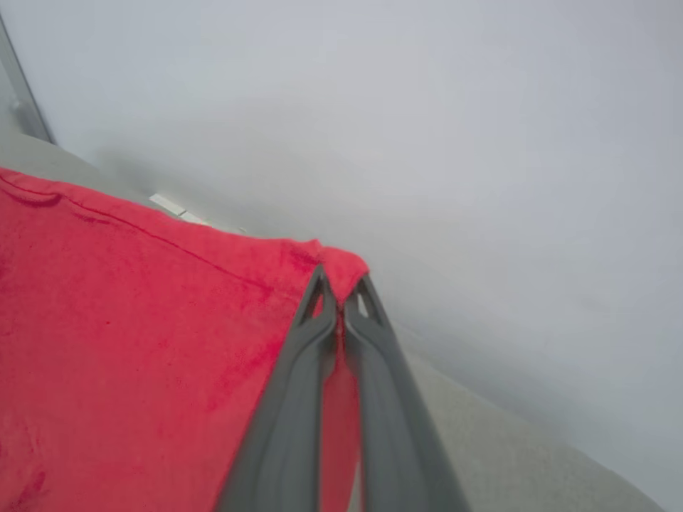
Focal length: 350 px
In the actual world, the grey rail at 13,79 is how far from the spot at 516,220?
A) 786 mm
B) 1131 mm
Answer:
B)
Checking: how far is the grey rail at 13,79 from my camera right now?
A) 1294 mm
B) 784 mm
Answer:
B)
What is the distance between the camera and the spot at 449,55?
A) 616 mm
B) 349 mm
Answer:
B)
